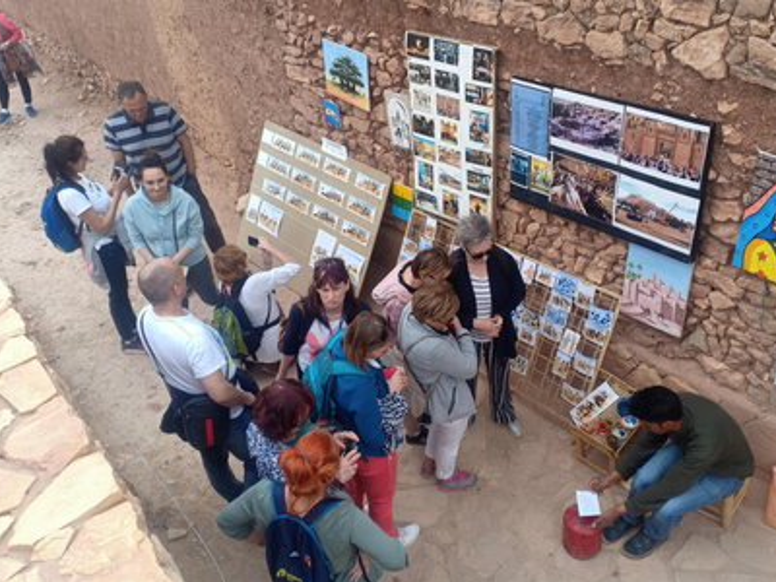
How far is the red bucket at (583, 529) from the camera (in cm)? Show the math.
Endpoints: (576, 504), (576, 559)
Actual span ≈ 34.7 cm
Apparent span = 559 - 504 = 55 px
Focal length ≈ 690 px
Distance from the camera = focal length × actual span / apparent span = 690 × 34.7 / 55 = 435.3 cm
